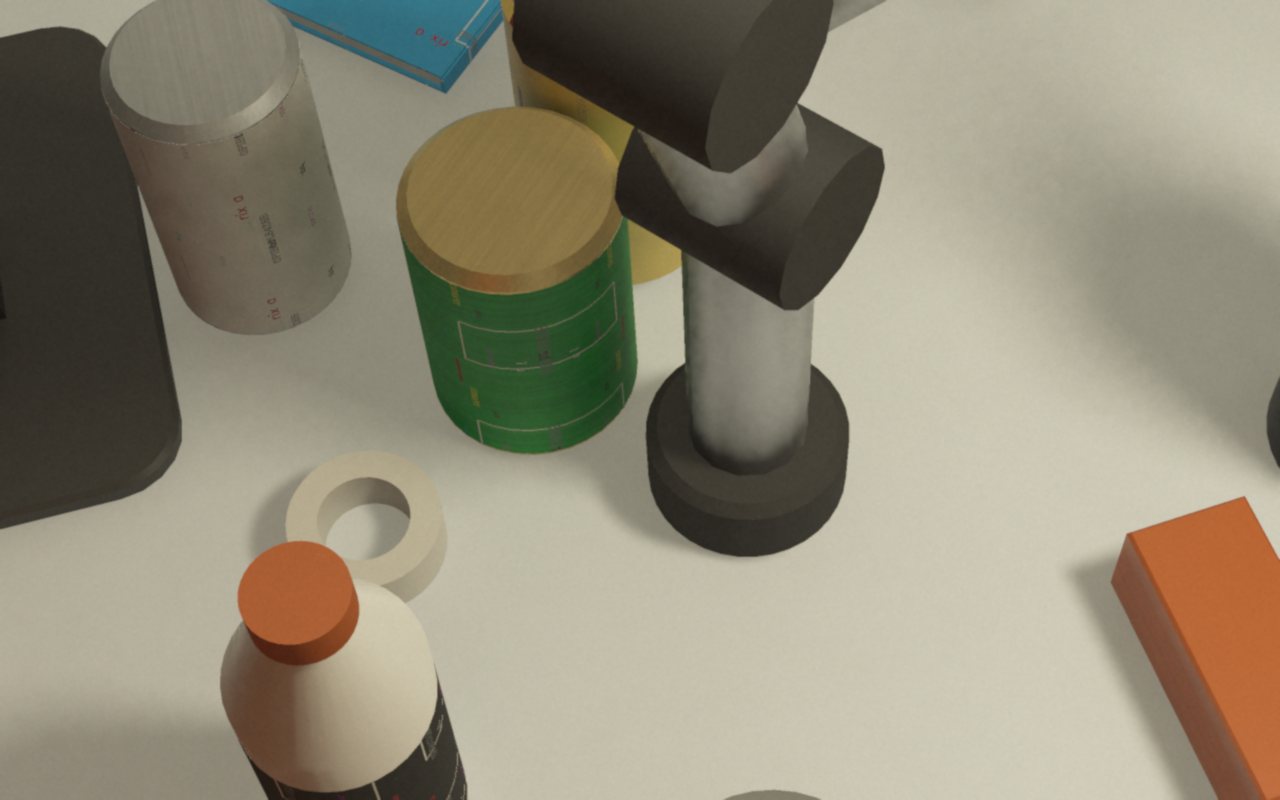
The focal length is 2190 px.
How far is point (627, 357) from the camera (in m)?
0.761
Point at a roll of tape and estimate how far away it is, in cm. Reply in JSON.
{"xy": [375, 486], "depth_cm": 75.8}
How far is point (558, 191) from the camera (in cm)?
70.0
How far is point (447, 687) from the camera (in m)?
0.732
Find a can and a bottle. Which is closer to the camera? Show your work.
Can: pixel (230, 160), depth ~ 71.6 cm
Bottle: pixel (335, 686), depth ~ 58.4 cm
Compare the depths: 58.4 < 71.6
Closer: bottle
